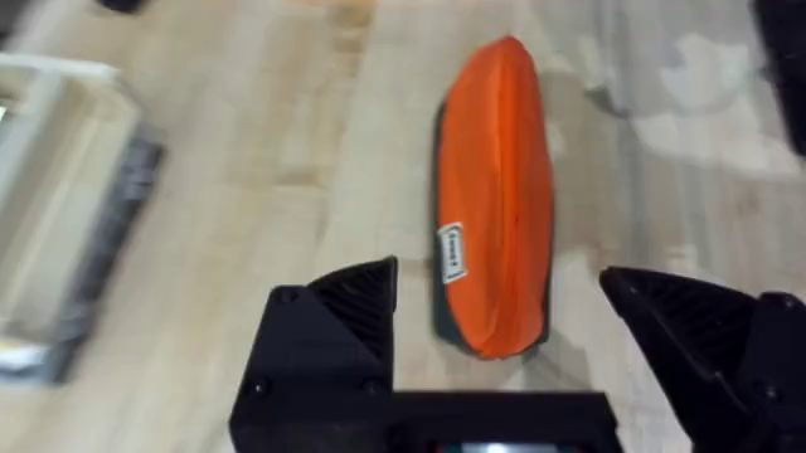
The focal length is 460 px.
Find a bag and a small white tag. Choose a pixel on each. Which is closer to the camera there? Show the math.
Bag: pixel (498, 203), depth ≈ 25.8 cm
Small white tag: pixel (452, 253), depth ≈ 28.8 cm
Compare the depths: 25.8 < 28.8
Answer: bag
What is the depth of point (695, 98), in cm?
39.6
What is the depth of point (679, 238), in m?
0.346
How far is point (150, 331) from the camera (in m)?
0.316
